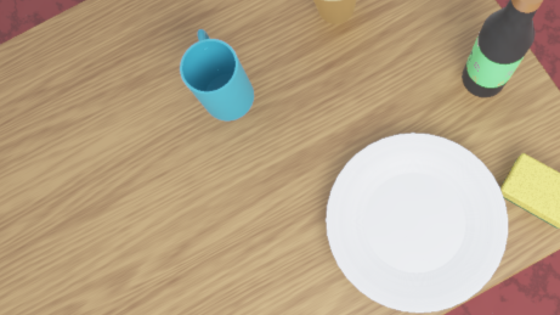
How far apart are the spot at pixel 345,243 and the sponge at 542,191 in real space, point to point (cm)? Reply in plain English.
Straight line: 26cm.
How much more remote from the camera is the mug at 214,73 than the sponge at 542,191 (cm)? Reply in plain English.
I'd say 12cm.
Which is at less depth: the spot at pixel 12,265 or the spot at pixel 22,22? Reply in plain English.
The spot at pixel 12,265, by the look of it.
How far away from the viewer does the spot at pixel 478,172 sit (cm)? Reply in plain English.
The spot at pixel 478,172 sits about 73cm away.
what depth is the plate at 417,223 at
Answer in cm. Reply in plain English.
74cm.
